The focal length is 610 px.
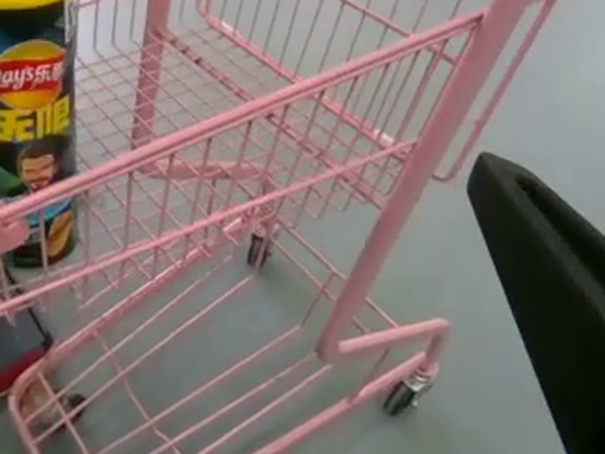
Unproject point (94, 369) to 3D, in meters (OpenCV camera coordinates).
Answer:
(-0.347, 0.238, 0.973)

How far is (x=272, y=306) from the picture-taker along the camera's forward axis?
3.711 ft

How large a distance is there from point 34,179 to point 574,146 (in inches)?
58.40

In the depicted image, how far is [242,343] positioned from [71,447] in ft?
1.084

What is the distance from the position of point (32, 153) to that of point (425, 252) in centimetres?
104.2

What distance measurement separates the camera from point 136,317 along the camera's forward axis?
1.048 m

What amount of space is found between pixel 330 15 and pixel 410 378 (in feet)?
3.945

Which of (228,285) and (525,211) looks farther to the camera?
(228,285)

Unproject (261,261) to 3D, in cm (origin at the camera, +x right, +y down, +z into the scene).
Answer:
(-8.5, 6.6, 116.4)

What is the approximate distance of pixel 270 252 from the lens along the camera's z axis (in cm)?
118.9

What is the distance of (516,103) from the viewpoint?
5.491 feet

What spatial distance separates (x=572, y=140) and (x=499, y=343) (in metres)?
0.658

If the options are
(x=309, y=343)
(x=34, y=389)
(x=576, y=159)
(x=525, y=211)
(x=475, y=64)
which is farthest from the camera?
(x=576, y=159)

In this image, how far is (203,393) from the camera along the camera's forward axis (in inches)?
39.41

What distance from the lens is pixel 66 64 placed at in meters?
0.318

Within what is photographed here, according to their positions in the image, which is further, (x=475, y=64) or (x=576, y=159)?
(x=576, y=159)

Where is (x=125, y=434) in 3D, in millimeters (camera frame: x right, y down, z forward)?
(-277, 324, 924)

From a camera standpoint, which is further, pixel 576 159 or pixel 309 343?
pixel 576 159

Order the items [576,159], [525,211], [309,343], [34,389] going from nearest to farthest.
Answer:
1. [525,211]
2. [34,389]
3. [309,343]
4. [576,159]

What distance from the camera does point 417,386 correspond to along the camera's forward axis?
101.6 centimetres

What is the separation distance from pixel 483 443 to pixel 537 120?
888mm

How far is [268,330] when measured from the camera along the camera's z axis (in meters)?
1.101

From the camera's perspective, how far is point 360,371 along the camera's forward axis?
107.6 cm
